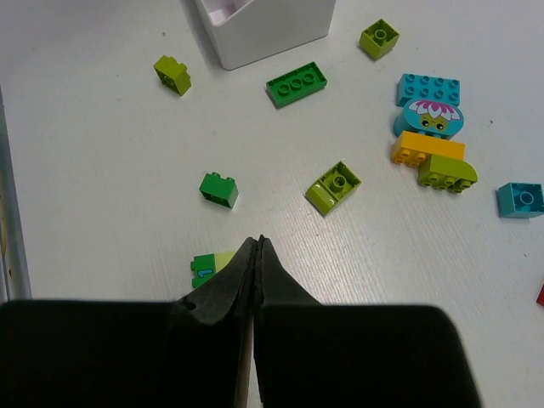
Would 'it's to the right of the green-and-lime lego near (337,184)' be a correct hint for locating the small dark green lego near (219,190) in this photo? No
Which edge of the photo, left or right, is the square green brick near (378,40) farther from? Left
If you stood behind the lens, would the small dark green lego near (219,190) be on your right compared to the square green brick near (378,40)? No
